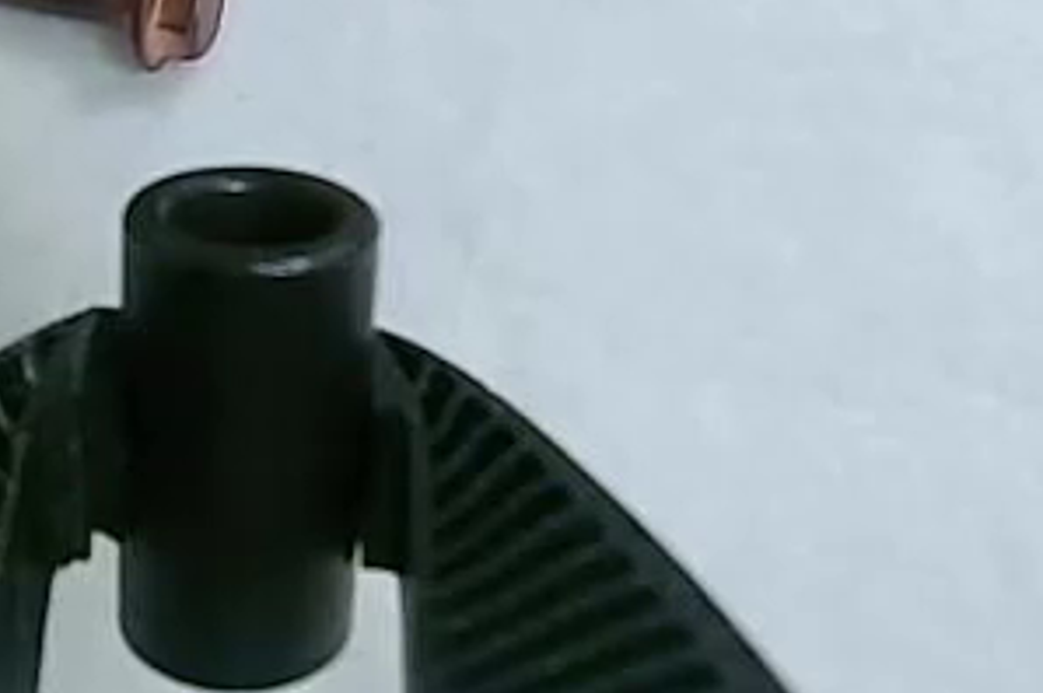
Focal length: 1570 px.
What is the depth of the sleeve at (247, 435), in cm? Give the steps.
Physical size ≈ 4.6 cm
Opposite edges: (239, 691), (257, 170)
Apparent size = √((257 − 239)² + (691 − 170)²) = 521 px
Distance from the camera = focal length × physical size / apparent size = 1570 × 4.6 / 521 = 13.9 cm
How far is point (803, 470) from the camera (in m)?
0.210
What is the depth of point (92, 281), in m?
0.226
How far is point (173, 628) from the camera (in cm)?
13.8
